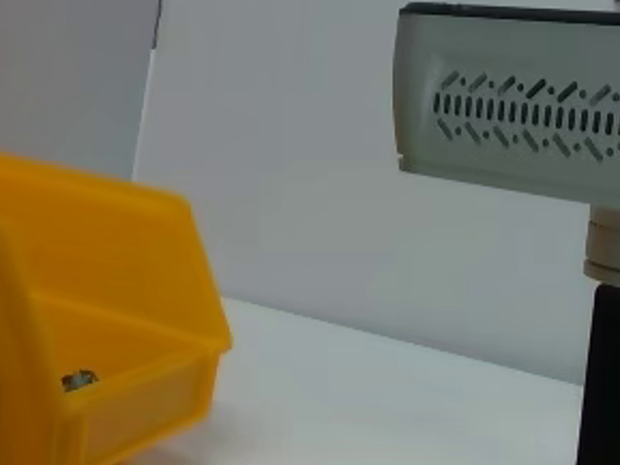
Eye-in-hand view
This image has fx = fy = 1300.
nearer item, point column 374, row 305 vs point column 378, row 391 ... point column 378, row 391
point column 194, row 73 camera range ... 92.9 cm
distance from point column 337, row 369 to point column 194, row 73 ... 25.5 cm
